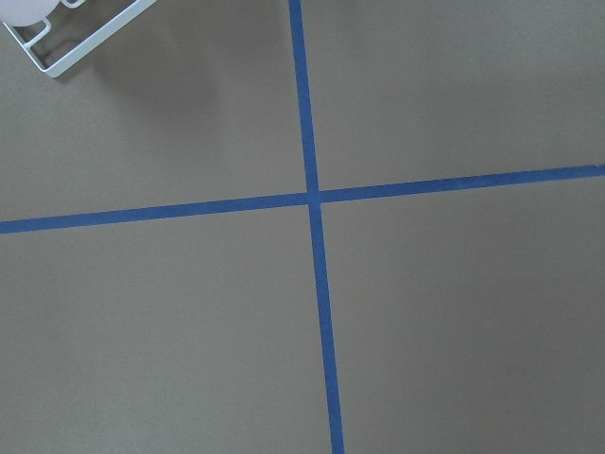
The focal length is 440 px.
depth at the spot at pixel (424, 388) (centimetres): 35.8
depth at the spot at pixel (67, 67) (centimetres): 36.2
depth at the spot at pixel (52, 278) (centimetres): 36.1
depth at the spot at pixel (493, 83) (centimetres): 36.2
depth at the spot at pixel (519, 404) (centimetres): 35.7
